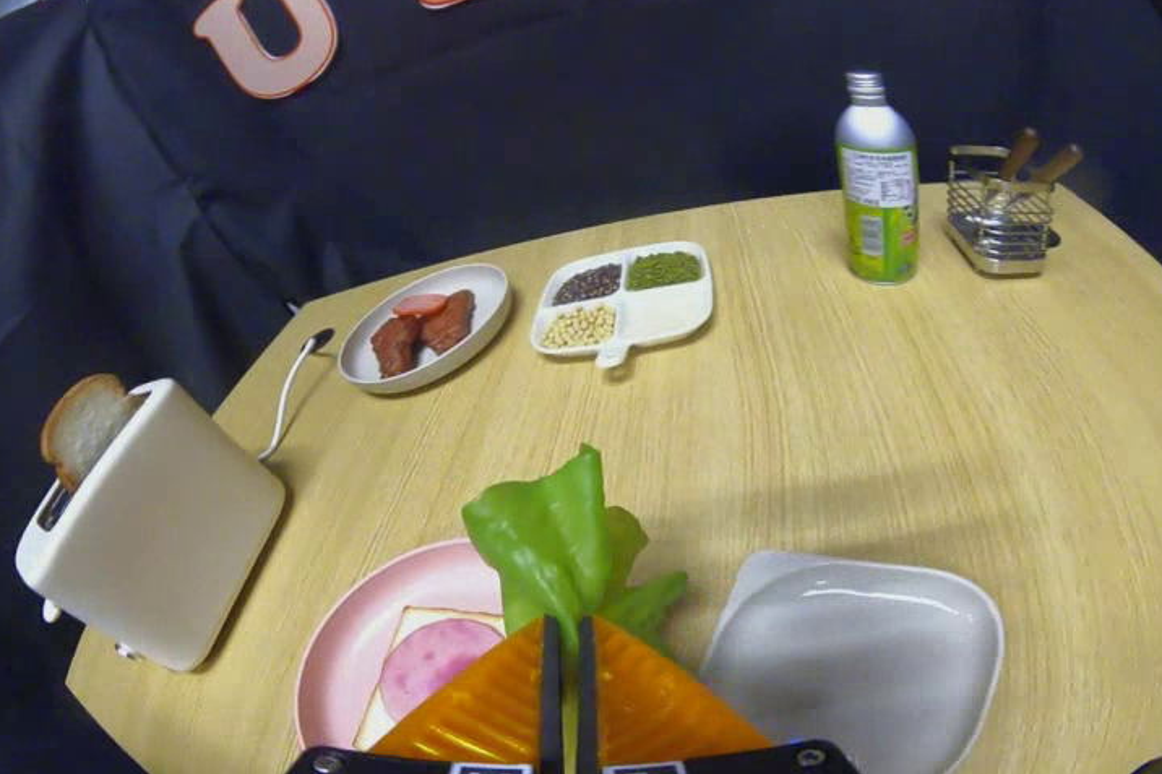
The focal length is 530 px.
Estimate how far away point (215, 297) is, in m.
0.916
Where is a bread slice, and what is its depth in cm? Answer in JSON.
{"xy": [416, 617], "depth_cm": 25.6}
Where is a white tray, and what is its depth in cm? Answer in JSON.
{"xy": [661, 313], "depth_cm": 42.1}
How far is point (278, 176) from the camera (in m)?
0.794
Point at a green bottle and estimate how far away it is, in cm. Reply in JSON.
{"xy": [877, 143], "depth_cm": 29.0}
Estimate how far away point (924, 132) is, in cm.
47.4
